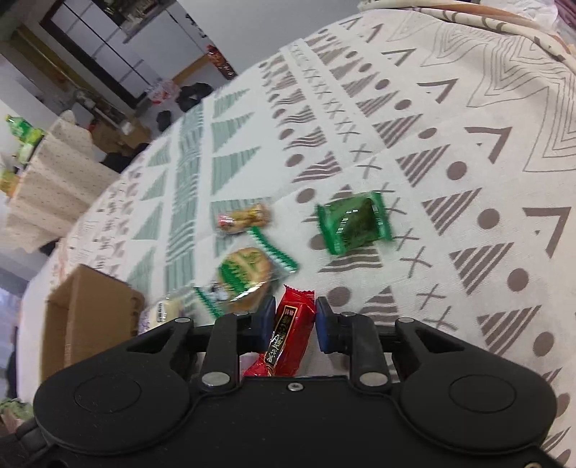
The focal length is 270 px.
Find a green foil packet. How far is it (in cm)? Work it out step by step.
Pixel: (355, 221)
Endpoints: (346, 197), (360, 246)
Size in the image = √((360 − 346)² + (246 − 197)²) = 51 px
Real size ≈ 3.5 cm
Depth = focal length × real size / size in the image = 270 × 3.5 / 51 = 18.5 cm
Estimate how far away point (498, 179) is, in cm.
15.3
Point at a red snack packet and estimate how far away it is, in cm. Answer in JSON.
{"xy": [288, 338], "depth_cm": 12.2}
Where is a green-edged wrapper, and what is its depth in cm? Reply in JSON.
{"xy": [244, 273], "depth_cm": 20.8}
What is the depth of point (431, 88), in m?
0.21
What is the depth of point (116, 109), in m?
2.44
